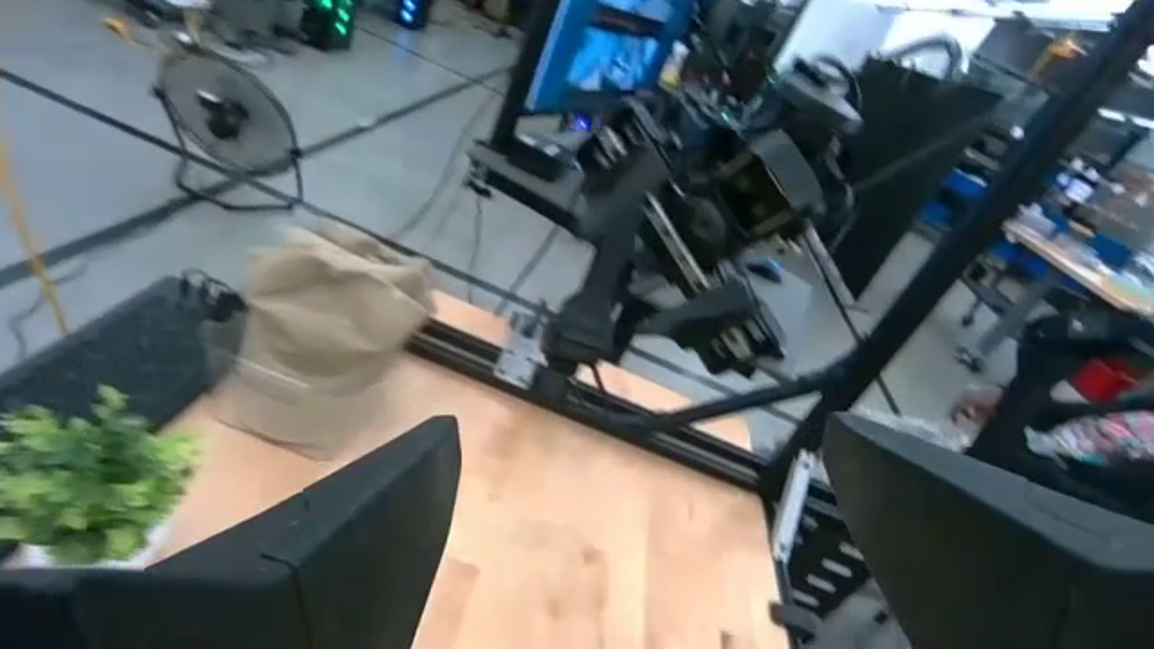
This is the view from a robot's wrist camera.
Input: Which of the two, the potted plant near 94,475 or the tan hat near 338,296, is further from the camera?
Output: Between the tan hat near 338,296 and the potted plant near 94,475, the one that lies farther from the camera is the tan hat.
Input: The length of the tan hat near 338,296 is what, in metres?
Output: The actual length of the tan hat near 338,296 is close to 0.260 m.
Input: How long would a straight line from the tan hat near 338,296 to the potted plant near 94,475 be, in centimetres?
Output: Between the tan hat near 338,296 and the potted plant near 94,475, the distance is 27.6 cm.
